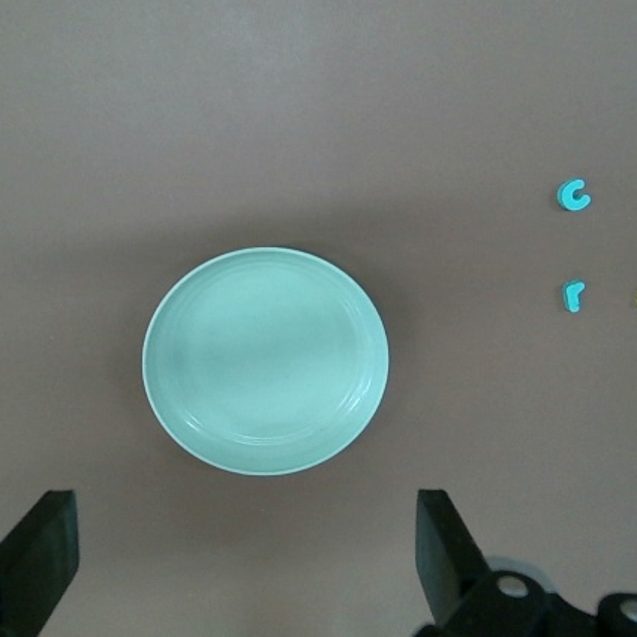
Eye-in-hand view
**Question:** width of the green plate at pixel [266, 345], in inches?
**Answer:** About 7.7 in across.

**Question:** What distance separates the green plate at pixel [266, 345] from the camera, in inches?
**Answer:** Roughly 19.0 in from the viewpoint.

